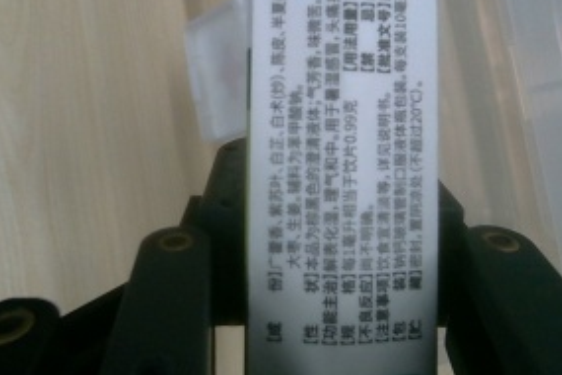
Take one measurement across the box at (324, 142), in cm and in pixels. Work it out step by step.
Actual span: about 3.1 cm
Endpoints: (249, 142), (436, 142)
Span in the image = 436 - 249 = 187 px
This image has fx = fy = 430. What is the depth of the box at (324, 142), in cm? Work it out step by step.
Depth = focal length * actual span / span in the image = 430 * 3.1 / 187 = 7.1 cm
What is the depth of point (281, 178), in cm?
6.8
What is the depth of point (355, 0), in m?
0.068
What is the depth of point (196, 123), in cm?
29.4
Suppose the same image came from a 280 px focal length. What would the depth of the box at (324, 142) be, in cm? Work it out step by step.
Depth = focal length * actual span / span in the image = 280 * 3.1 / 187 = 4.6 cm
